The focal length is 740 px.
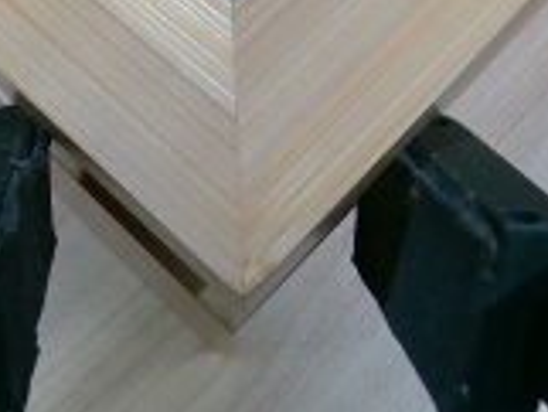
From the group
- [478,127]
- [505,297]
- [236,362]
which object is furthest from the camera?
[478,127]

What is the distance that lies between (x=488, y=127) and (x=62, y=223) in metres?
0.109

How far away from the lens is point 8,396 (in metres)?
0.082

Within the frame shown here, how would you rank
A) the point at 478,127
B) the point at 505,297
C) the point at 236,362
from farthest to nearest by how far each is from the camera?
1. the point at 478,127
2. the point at 236,362
3. the point at 505,297

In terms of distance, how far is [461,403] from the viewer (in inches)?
3.56

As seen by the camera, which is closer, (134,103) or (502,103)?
(134,103)

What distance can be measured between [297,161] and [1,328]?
3.8 cm

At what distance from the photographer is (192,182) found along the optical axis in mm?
86

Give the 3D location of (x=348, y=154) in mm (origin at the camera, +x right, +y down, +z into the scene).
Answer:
(8, -6, 88)

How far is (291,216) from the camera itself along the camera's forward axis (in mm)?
86

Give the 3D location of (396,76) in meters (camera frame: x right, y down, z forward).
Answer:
(0.014, -0.015, 0.090)

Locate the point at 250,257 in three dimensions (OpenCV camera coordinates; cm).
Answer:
(-0.3, 0.6, 8.5)

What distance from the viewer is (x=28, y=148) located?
9.1 cm

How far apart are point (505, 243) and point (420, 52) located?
0.025m

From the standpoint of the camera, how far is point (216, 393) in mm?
173

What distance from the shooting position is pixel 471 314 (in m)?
0.086

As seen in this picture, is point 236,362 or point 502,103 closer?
point 236,362

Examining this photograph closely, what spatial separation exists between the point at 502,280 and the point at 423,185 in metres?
0.015

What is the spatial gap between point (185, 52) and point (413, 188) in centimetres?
3.2

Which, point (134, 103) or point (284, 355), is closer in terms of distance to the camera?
point (134, 103)

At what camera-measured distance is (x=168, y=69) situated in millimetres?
89

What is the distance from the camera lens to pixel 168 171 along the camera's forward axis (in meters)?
0.086
